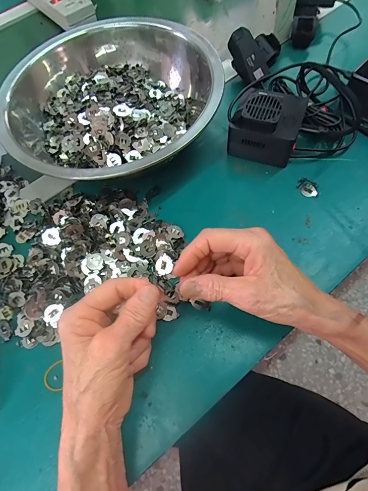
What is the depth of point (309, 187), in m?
0.33
